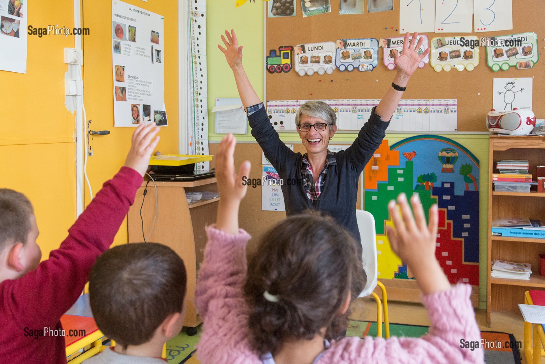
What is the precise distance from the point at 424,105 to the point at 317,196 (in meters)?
1.70

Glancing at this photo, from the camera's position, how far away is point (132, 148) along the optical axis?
1.04m

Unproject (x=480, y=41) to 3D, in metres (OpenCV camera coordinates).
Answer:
(1.42, -0.95, 3.23)

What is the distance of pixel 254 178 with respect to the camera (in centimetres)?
375

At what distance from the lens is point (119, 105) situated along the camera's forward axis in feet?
9.52

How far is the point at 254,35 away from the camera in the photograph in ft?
12.1

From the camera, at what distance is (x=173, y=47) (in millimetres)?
3465

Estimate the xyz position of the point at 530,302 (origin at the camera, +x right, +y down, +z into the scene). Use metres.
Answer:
(1.19, 0.56, 2.19)

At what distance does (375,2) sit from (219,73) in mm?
1294

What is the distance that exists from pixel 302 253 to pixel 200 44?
3.23 meters

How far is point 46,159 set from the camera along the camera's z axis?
235cm

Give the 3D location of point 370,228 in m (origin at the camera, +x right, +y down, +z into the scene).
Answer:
(0.48, 0.23, 2.30)

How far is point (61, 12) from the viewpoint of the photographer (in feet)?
7.96

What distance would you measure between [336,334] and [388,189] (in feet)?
8.66

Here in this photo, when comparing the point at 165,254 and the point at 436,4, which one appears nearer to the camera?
the point at 165,254

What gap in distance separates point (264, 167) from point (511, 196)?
1.78m

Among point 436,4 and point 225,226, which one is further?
point 436,4

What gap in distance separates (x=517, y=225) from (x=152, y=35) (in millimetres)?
2714

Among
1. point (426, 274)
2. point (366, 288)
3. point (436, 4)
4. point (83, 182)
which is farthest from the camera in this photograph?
point (436, 4)

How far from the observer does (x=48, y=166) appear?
2.37 m

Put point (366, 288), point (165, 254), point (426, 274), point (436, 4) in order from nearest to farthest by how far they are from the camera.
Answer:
point (426, 274)
point (165, 254)
point (366, 288)
point (436, 4)

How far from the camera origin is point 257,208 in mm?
3766

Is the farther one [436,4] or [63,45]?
[436,4]
